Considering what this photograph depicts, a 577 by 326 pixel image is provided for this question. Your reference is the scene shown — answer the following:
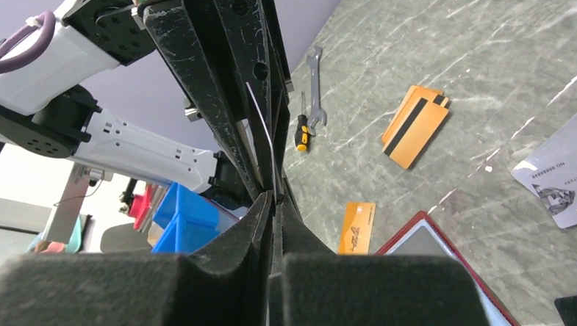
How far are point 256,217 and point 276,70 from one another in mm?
115

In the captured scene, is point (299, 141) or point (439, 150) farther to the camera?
point (299, 141)

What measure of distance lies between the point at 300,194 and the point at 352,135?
14.3 cm

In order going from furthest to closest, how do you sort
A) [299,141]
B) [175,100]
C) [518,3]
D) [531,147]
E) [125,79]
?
[175,100] → [125,79] → [299,141] → [518,3] → [531,147]

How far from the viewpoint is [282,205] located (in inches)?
4.86

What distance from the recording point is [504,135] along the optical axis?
0.317m

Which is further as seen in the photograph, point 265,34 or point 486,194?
point 486,194

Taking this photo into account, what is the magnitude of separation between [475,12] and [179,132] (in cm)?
68.1

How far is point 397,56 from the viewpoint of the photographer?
1.579 feet

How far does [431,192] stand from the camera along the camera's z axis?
36.3 centimetres

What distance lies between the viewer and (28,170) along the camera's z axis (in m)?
2.442

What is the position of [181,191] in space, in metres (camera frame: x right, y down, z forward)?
(-0.262, 0.069, 0.783)

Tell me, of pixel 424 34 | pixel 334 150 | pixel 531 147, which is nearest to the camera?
pixel 531 147

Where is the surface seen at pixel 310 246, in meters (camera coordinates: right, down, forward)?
(0.006, 0.022, 0.084)

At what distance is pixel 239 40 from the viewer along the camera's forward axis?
15.8 centimetres

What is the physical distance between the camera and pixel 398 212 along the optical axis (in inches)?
15.39

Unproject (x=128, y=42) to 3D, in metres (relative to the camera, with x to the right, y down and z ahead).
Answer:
(-0.130, -0.098, 0.256)

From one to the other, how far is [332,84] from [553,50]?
0.344 m

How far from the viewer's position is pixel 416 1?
0.487m

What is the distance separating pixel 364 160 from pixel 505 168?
188 mm

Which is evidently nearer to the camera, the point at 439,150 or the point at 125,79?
the point at 439,150

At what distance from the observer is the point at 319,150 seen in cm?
56.7

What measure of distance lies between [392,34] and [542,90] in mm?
259
